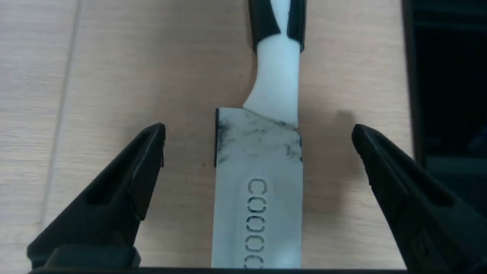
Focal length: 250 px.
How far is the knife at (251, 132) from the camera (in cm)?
12.5
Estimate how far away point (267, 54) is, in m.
0.134
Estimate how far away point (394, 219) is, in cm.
8.9
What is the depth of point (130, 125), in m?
0.139
